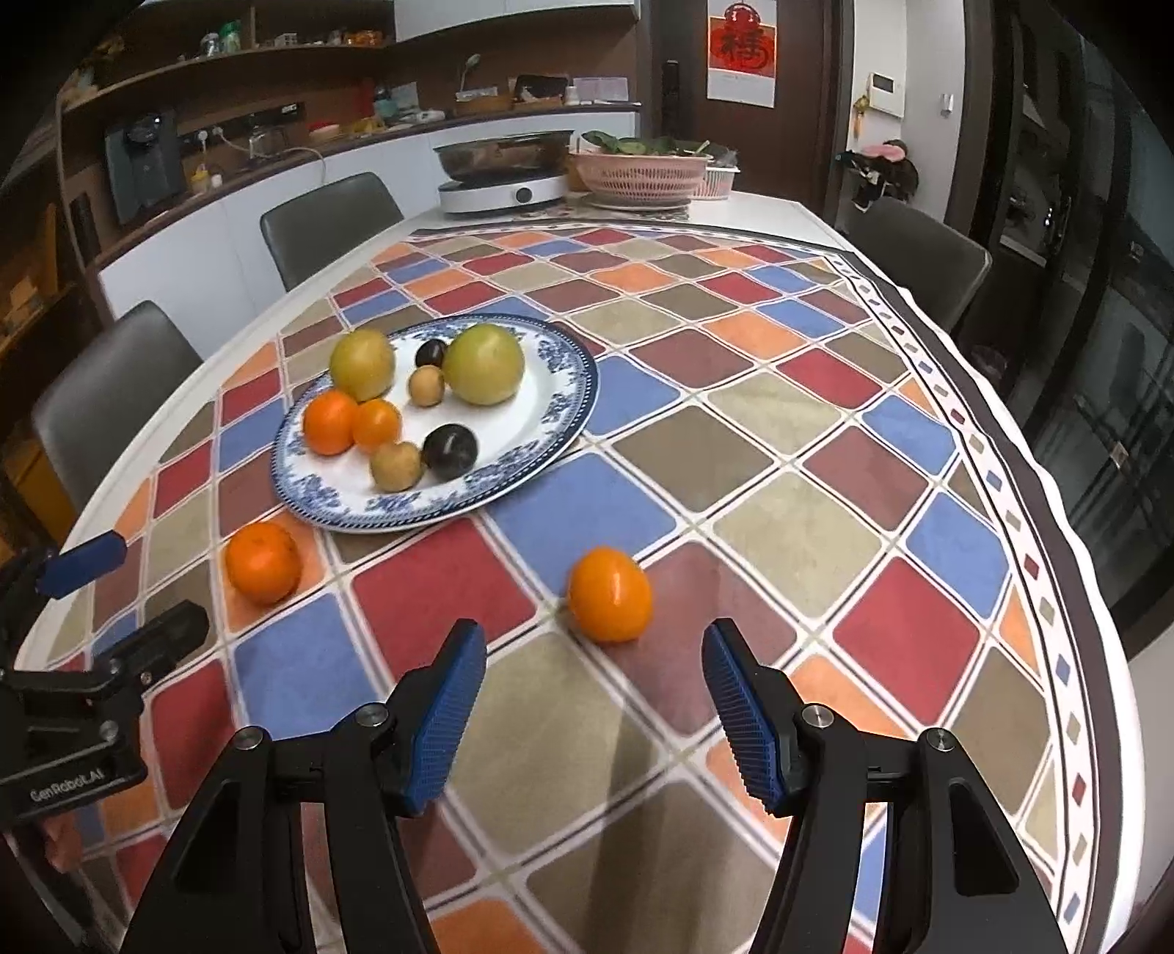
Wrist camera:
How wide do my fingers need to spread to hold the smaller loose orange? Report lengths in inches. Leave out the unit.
1.2
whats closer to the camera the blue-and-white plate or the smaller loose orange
smaller loose orange
